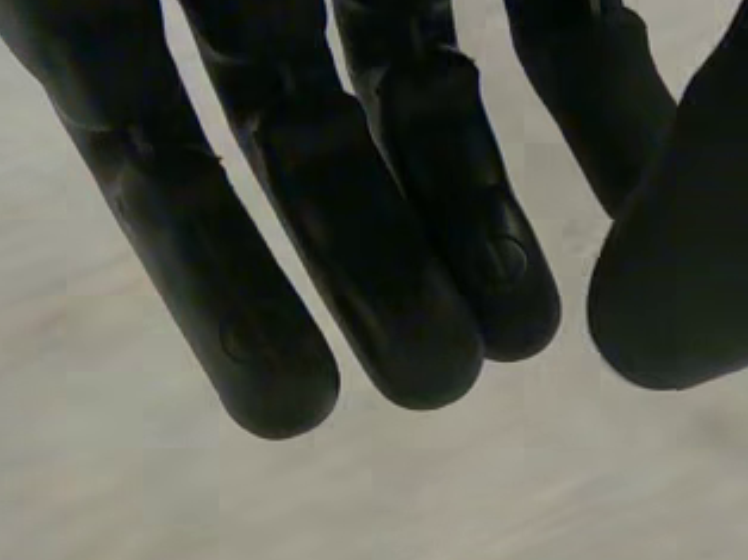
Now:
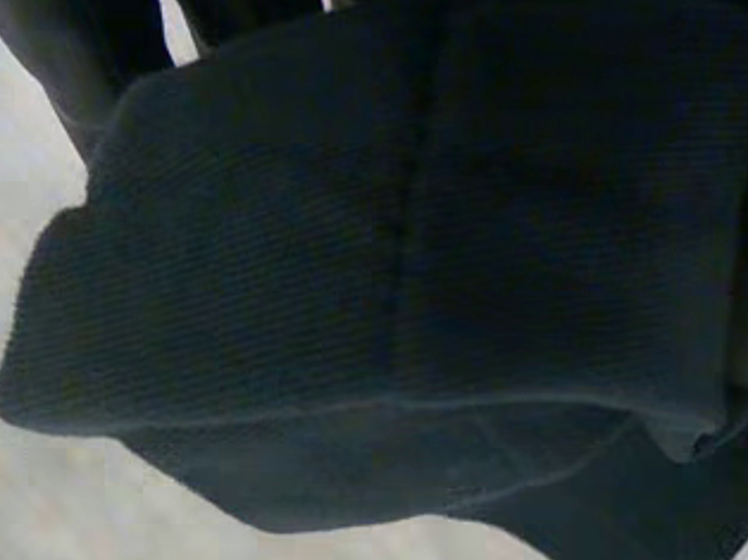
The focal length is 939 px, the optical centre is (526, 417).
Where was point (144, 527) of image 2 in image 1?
[171, 413]
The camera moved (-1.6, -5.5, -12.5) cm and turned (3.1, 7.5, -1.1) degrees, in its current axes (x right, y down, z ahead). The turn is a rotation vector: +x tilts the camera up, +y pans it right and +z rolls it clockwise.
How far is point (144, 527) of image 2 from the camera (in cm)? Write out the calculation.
Same point in image 1: (171, 413)
Lens distortion: small
Corrected for the turn = (171, 413) rotated by (-3.1, -7.5, 1.1) degrees = (21, 457)
Shift in x = 21 - 144 = -123 px
Pixels from centre = 21 - 526 = -505 px
Depth = (focal length × move right - pixels from centre × move ahead) / shift = (939 × (-1.6) - (-505) × (-12.5)) / (-123) = (-1502.4 - 6312.5) / (-123) = -7814.9 / (-123) = 63.5 cm
